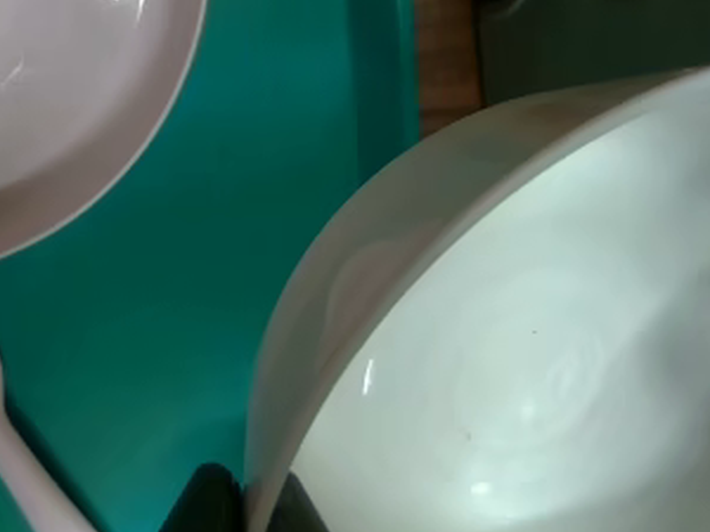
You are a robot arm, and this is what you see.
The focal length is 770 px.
Seen from the camera, the spot at pixel <39, 131> lies at a depth of 21.9cm.
The real-world distance between the spot at pixel <427, 299> and the spot at pixel <351, 46> is approximately 14.9cm.
Depth-wise, the spot at pixel <91, 462> exceeds the spot at pixel <531, 218> by 13.9cm.
When the spot at pixel <102, 225> and the spot at pixel <427, 299> are compared by distance to the camera, the closer is the spot at pixel <427, 299>.
